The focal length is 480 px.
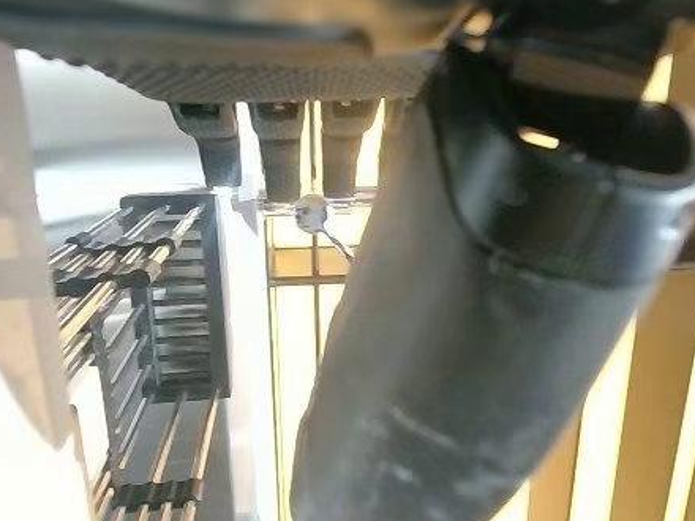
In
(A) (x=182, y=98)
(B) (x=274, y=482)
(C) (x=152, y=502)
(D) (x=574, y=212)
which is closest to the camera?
(D) (x=574, y=212)

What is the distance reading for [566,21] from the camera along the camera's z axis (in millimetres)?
53

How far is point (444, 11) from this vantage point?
0.175 feet

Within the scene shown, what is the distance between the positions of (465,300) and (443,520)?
0.04 metres

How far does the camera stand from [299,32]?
0.06 metres

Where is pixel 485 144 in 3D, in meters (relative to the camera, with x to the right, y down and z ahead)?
(0.014, -0.012, 0.049)

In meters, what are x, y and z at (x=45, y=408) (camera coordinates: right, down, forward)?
(-0.063, 0.030, 0.099)

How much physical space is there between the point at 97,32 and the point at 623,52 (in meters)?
0.06

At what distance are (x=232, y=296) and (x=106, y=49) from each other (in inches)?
17.11

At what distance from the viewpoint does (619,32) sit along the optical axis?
5.5cm

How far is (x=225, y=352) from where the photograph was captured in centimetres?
48.8

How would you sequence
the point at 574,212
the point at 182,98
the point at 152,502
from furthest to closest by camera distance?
the point at 152,502 > the point at 182,98 > the point at 574,212

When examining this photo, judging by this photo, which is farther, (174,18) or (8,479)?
(8,479)

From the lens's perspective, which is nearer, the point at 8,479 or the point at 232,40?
the point at 232,40

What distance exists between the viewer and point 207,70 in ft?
0.22

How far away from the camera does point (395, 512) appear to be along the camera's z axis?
0.07 meters

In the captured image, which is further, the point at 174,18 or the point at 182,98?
the point at 182,98

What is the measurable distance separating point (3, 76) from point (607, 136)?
0.09 metres

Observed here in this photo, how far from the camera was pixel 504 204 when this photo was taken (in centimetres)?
5.0

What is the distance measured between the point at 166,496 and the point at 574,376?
38.2cm

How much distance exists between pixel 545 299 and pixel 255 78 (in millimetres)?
51

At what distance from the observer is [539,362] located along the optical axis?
58 mm

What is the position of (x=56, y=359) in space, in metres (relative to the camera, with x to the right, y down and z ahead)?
(-0.063, 0.021, 0.103)
